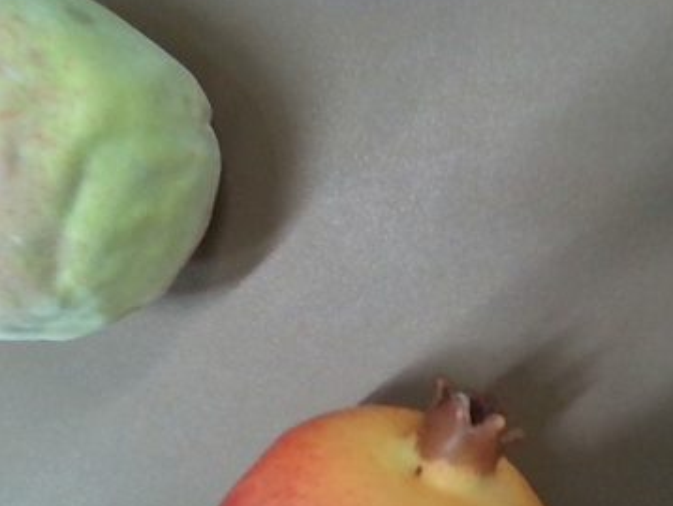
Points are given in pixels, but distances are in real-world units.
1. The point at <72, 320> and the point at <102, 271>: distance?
Around 15 millimetres, point to point.
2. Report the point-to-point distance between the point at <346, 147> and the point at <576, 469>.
About 93 millimetres.
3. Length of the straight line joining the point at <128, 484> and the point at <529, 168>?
~141 millimetres
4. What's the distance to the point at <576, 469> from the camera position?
It's about 161 millimetres away.
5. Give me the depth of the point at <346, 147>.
The depth is 175 millimetres.
